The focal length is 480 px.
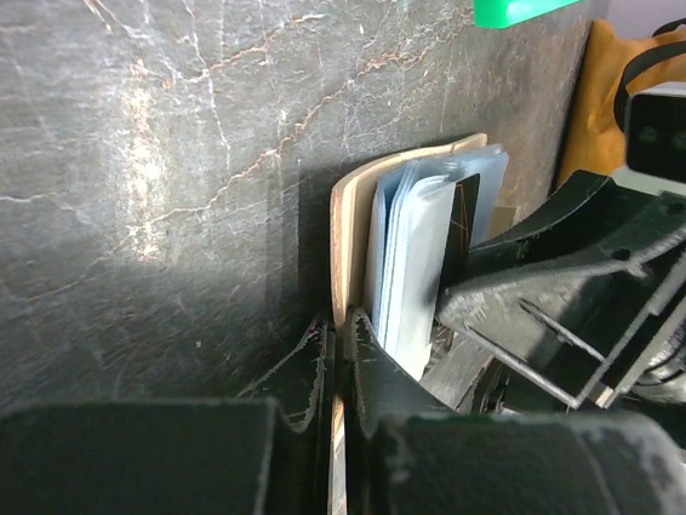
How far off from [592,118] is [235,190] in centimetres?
50.5

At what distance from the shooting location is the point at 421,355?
0.179 m

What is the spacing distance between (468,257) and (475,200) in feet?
0.081

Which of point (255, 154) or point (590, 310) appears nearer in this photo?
point (255, 154)

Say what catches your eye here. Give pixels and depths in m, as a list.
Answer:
- card holder (348, 228): 0.132 m

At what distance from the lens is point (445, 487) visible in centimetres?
3.0

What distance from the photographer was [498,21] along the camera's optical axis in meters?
0.131

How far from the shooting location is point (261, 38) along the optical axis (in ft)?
0.322

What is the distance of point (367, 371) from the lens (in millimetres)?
94

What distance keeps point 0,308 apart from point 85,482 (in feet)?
0.165

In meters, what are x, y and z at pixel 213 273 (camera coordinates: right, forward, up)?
(-0.028, 0.104, -0.003)

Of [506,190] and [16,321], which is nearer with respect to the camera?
[16,321]

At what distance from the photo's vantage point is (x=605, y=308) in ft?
0.634

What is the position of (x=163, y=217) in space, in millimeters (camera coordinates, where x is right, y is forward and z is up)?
(-34, 88, 7)

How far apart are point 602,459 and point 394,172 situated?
12.1 cm

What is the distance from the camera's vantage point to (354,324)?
5.04 inches

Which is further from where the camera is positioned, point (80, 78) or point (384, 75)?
point (384, 75)

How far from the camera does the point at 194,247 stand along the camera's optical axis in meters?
0.097
